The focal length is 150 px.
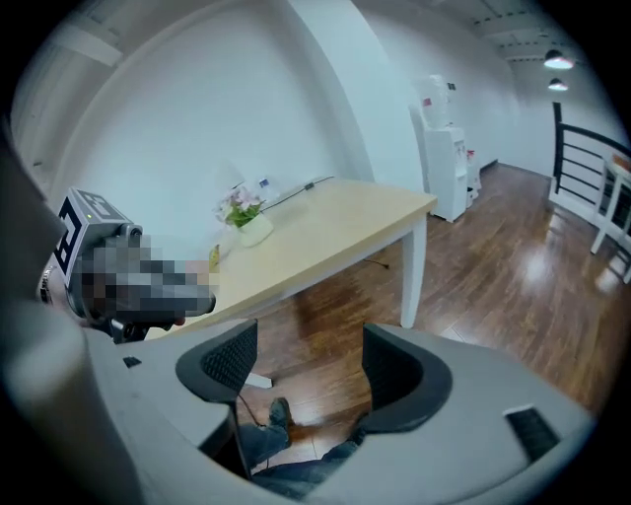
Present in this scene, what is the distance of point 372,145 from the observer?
2.795 feet

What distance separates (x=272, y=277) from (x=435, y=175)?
158.2 cm

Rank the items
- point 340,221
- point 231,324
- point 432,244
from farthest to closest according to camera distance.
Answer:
1. point 432,244
2. point 340,221
3. point 231,324

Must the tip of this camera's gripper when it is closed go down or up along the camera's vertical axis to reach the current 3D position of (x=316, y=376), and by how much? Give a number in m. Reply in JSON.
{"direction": "down", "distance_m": 0.675}

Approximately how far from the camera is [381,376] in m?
0.06

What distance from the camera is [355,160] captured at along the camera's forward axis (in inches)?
40.92

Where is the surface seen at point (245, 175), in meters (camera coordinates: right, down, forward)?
(-0.501, -0.560, 0.989)

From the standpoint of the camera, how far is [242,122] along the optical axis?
80.3 cm

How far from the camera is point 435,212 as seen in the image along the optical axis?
4.090 feet

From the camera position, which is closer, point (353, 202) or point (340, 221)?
point (340, 221)

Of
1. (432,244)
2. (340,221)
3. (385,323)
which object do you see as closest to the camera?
(340,221)

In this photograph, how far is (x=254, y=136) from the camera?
2.868 ft

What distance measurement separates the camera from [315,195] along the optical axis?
69.4cm

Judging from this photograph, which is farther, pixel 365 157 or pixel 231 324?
pixel 365 157

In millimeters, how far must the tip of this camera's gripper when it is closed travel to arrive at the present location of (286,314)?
1180

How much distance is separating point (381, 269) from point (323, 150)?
40.57 inches

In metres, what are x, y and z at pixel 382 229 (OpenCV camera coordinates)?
(0.145, -0.043, 0.292)

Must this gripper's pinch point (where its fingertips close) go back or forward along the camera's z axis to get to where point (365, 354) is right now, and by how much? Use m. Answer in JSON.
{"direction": "back", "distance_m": 0.028}

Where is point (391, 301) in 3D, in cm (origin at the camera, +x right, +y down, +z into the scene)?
(52.2, 33.6, 88.0)

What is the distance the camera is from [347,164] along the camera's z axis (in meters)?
1.10

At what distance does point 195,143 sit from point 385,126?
4.457 ft

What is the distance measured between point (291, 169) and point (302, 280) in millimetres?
1016

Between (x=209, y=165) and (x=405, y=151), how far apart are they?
58.20 inches

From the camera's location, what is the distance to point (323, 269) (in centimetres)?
29.3

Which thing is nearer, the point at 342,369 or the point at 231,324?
the point at 231,324

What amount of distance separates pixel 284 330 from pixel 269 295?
923mm

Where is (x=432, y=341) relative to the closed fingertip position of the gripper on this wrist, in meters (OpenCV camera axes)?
(0.060, -0.013, -0.058)
